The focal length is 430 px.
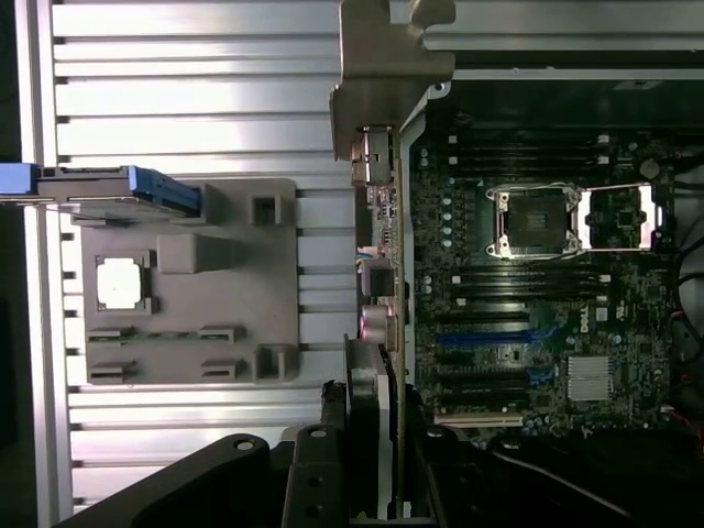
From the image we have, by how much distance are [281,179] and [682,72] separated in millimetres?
331

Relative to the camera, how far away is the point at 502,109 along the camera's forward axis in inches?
14.36

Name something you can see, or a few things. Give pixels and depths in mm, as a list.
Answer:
- bare CPU socket [534, 220]: 429 mm
- gpu [380, 275]: 137 mm

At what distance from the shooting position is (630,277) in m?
0.435

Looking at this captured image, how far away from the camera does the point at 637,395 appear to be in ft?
1.443

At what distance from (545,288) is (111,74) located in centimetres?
49.2

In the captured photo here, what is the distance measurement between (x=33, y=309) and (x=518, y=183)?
0.512 m

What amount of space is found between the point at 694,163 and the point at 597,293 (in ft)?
0.568

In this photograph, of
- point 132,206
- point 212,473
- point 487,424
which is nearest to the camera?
point 212,473

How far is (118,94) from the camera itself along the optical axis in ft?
1.449

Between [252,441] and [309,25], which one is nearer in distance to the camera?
[252,441]

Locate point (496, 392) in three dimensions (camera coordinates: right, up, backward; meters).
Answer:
(0.147, -0.124, -0.436)

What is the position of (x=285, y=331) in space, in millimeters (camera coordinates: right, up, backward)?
(-67, -64, -445)

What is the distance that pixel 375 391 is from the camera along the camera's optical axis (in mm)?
122

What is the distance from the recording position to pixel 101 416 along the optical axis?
45.2cm

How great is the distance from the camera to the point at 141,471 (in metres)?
0.452

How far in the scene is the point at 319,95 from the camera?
0.443m

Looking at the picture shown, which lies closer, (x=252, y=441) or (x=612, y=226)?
(x=252, y=441)
